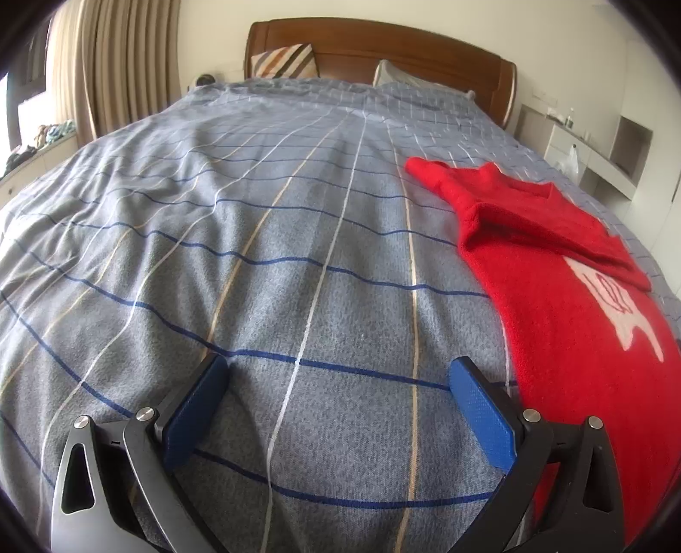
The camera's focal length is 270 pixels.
How far away does point column 474, row 385 sit from the point where this was shot in cm? Leave out the unit.
7.7
What's the range from the camera to point column 189, row 165 in cm? Leave out the unit.
23.0
Now determine: point column 149, row 201 or point column 415, row 295, which is farther from the camera?
point column 149, row 201
Check which of point column 320, row 129 and point column 234, row 410 is farther from the camera.
point column 320, row 129
Depth of point column 228, row 394 from the viewer in cm? Leave out the unit.
8.2
Give an estimate of the distance between point column 149, row 201 and point column 474, row 385. (in cm) Leave out the unit.
25.1
Point column 320, row 129 and point column 234, row 410: distance in cm? Leave out the unit.
42.2
